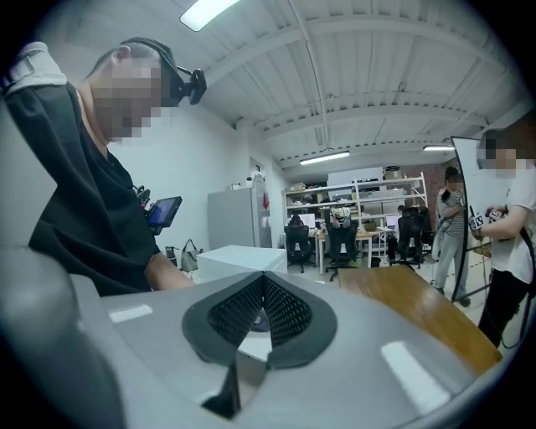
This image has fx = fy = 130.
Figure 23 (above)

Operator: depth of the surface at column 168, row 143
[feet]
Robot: 3.1
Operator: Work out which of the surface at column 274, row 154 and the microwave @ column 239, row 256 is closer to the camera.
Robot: microwave @ column 239, row 256
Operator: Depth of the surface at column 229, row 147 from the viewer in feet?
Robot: 5.7
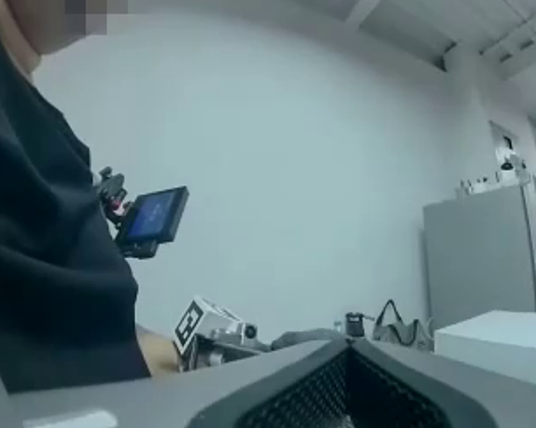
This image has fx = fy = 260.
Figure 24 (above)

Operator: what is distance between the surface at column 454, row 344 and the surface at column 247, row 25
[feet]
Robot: 5.4
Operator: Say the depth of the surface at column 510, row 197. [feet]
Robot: 2.4
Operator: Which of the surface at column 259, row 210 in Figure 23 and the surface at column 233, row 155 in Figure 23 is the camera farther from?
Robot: surface at column 233, row 155 in Figure 23
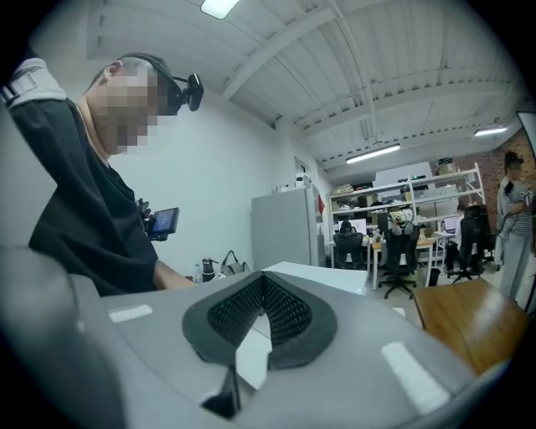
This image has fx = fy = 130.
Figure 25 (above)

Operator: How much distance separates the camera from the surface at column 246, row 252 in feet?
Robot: 3.8
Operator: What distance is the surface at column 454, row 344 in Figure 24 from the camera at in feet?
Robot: 1.6
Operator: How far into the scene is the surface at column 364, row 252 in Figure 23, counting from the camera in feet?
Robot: 8.5
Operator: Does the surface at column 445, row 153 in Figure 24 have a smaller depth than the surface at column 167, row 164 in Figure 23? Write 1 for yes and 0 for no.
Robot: 0
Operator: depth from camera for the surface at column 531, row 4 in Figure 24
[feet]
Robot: 3.1
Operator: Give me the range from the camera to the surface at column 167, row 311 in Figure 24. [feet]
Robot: 3.1
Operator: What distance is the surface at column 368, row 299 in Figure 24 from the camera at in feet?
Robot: 3.7
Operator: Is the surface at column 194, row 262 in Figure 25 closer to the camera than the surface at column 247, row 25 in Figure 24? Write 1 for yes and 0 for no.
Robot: 1
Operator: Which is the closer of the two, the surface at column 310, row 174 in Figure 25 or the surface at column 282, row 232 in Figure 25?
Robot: surface at column 282, row 232 in Figure 25
